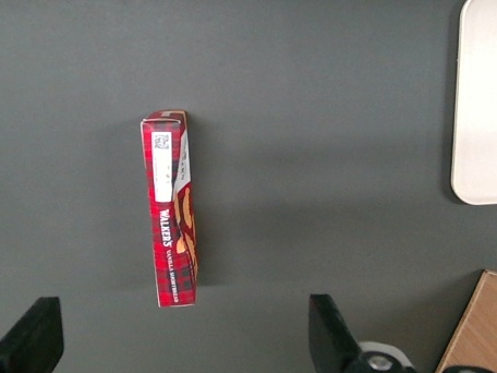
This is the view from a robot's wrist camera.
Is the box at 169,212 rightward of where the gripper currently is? No.
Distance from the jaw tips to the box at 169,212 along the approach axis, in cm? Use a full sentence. For the fingertips to be even with the box at 169,212, the arm must advance 27.3 cm.
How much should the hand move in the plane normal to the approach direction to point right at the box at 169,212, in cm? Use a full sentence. To line the gripper up with the box at 169,212 in its own frame, it should move 3.2 cm to the left and 4.5 cm down.
